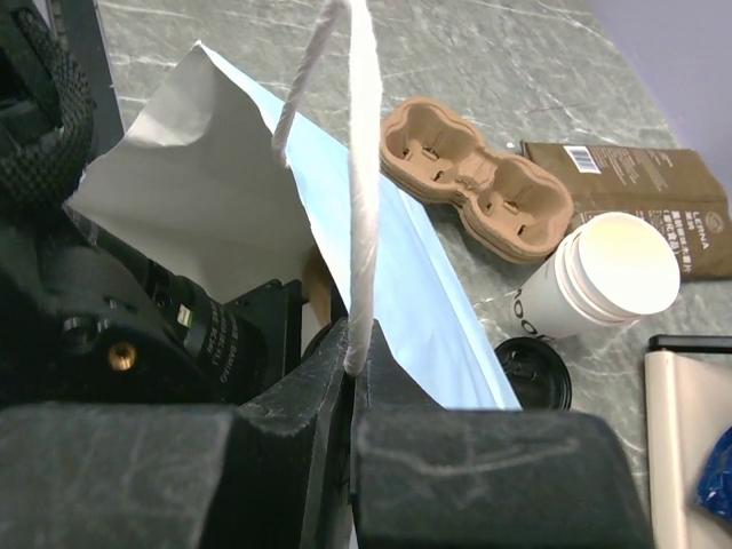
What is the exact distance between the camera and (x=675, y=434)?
42.5 cm

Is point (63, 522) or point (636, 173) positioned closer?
point (63, 522)

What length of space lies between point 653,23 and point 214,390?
2.532ft

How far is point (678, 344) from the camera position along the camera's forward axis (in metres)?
0.462

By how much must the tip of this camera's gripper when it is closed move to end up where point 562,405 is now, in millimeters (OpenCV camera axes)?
(187, 111, 285)

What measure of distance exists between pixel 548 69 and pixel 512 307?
1.262 feet

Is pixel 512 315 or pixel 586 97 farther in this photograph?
pixel 586 97

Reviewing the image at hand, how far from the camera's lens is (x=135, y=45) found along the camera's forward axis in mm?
511

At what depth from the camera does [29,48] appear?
106 mm

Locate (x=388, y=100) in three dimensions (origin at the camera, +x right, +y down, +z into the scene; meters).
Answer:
(0.017, -0.213, 0.555)

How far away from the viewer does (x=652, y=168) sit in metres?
0.568

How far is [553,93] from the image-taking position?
24.47 inches

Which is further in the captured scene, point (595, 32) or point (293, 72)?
point (595, 32)

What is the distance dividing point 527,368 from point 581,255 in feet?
0.477

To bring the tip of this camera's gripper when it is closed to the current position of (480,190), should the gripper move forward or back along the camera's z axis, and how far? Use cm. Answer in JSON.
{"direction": "forward", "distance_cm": 30.4}

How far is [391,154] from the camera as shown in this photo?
0.446 meters

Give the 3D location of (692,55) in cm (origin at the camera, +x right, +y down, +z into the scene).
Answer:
(43.0, -29.3, 60.3)

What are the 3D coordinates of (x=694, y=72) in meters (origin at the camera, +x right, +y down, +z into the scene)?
(0.437, -0.272, 0.607)

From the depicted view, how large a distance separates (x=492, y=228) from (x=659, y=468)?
278mm

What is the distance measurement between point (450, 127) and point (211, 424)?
0.486 metres

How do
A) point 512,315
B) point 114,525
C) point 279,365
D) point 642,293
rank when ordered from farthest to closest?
point 512,315, point 642,293, point 279,365, point 114,525

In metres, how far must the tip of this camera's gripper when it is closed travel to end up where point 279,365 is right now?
0.046

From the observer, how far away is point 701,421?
0.436 meters

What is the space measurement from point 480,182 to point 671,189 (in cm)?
28.5

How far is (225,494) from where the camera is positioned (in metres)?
0.034

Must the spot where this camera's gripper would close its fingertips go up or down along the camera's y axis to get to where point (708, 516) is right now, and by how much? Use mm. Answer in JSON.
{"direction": "down", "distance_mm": 202}

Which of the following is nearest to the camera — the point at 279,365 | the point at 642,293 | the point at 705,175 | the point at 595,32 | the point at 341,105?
the point at 279,365
